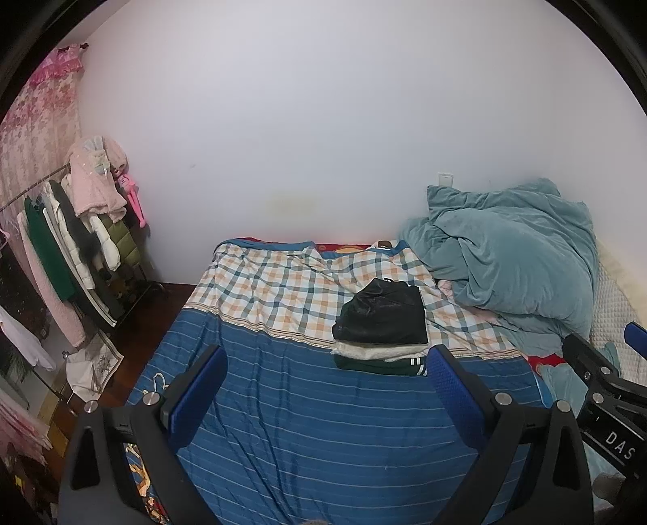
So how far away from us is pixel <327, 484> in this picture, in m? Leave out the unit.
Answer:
0.469
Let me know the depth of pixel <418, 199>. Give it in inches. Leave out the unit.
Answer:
46.8
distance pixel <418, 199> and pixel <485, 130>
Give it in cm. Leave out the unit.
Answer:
54.3
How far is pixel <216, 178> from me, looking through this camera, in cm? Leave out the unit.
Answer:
126.2
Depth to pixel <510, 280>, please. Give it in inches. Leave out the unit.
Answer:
26.7
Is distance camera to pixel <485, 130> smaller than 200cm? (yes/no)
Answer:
yes
